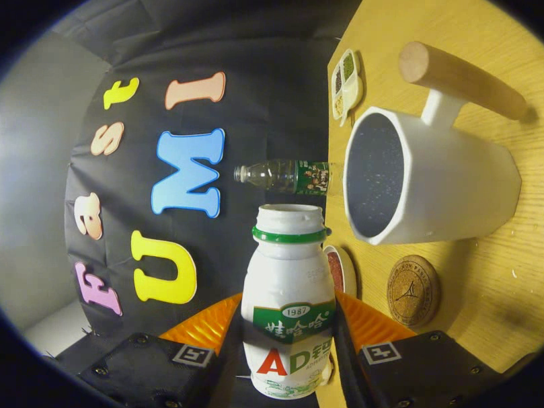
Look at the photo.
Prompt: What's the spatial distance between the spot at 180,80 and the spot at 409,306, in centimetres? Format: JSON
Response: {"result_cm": 110.3}

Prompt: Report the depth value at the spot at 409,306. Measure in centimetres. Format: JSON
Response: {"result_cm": 15.6}

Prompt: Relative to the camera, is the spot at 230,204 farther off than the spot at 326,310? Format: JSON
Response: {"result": true}

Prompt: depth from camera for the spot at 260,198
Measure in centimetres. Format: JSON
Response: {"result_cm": 76.5}

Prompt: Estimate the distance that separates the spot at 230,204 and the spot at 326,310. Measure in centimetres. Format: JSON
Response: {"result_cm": 69.6}

